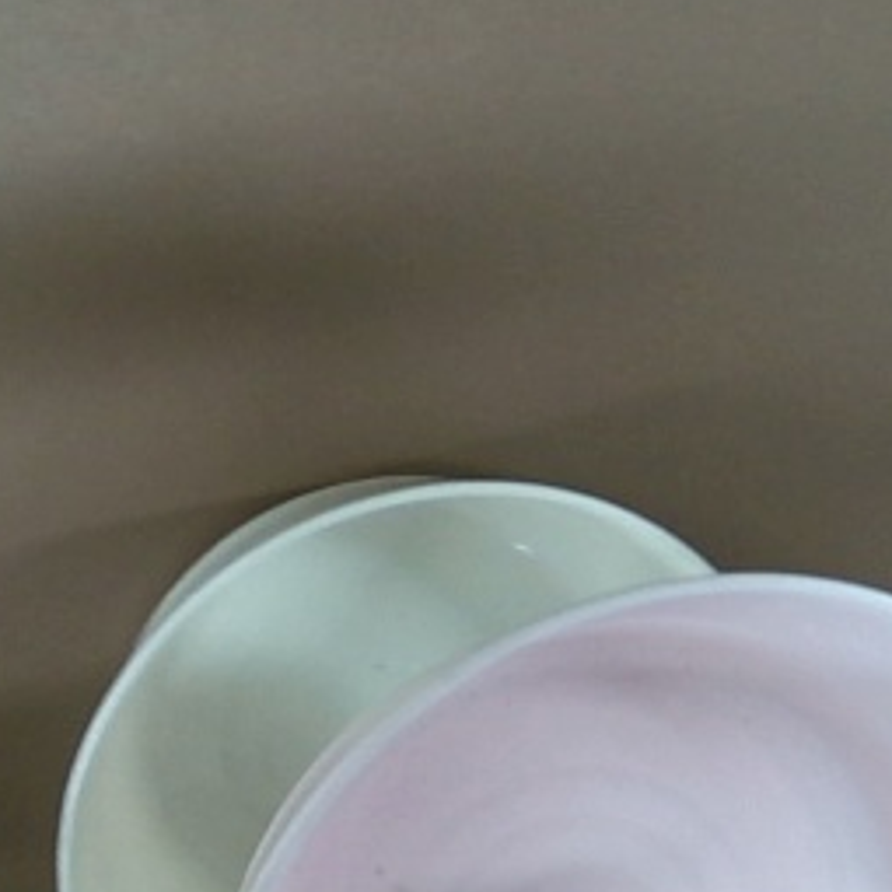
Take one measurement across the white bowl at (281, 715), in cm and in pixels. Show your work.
True size: about 10.5 cm
Opposite edges: (58, 885), (550, 487)
Apparent size = sqrt((550 - 58)^2 + (885 - 487)^2) = 633 px
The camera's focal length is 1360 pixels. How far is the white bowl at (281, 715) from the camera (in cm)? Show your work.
Distance from the camera = focal length * true size / apparent size = 1360 * 10.5 / 633 = 22.6 cm
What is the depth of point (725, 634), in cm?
16.8
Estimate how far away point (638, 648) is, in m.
0.177
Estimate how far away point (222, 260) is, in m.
0.224
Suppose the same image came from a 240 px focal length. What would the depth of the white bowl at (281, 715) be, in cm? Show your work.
Distance from the camera = focal length * true size / apparent size = 240 * 10.5 / 633 = 4.0 cm
